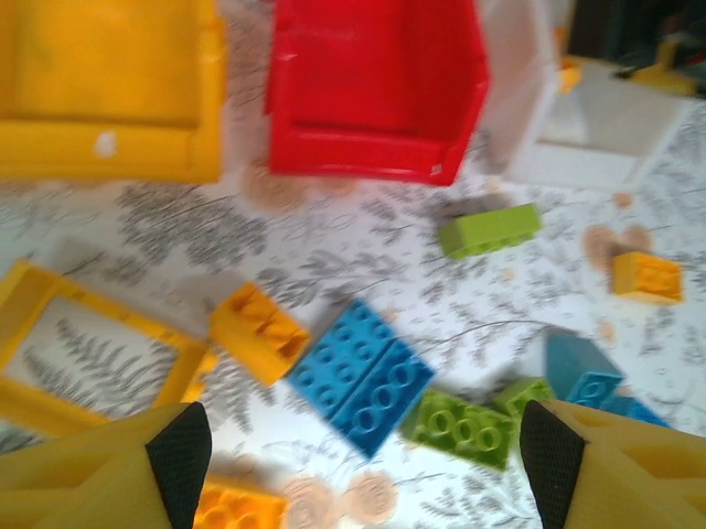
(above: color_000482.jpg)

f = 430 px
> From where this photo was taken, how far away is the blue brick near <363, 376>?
~9.5 inches
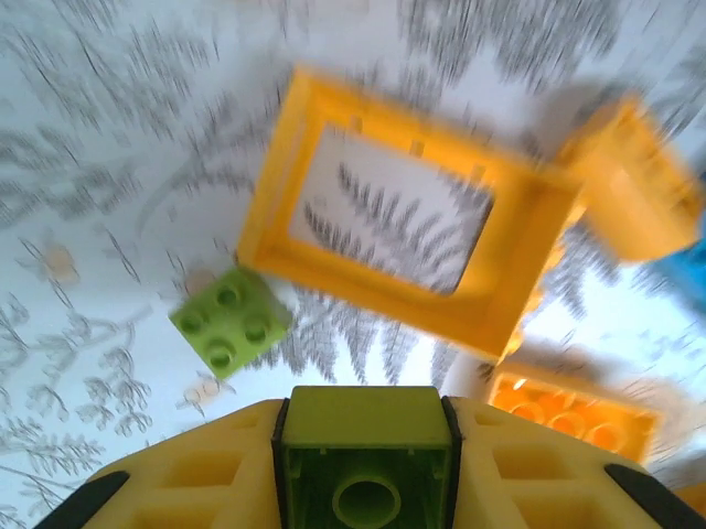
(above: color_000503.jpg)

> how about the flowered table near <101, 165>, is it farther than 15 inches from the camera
no
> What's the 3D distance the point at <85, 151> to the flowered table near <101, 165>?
~0.3 inches
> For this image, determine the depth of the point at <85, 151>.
~6.5 inches
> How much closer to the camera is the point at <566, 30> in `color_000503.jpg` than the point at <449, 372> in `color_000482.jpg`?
4.7 inches
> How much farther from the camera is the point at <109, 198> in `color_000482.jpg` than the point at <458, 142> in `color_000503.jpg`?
4.0 inches
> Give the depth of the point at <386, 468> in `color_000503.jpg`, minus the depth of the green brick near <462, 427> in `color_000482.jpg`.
-7.0 inches
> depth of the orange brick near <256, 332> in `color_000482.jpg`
~8.8 inches
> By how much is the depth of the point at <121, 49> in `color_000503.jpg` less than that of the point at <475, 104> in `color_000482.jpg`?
3.4 inches
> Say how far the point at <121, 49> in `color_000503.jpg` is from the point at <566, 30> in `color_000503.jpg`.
~6.6 inches
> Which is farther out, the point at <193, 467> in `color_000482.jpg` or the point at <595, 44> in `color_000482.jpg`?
the point at <595, 44> in `color_000482.jpg`
